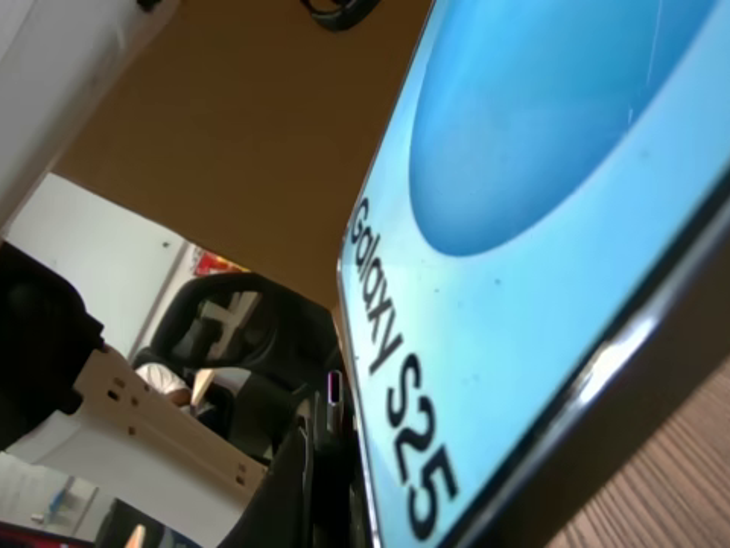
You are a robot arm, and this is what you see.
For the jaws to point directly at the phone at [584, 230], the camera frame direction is up.
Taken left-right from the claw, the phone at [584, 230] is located two centimetres right.
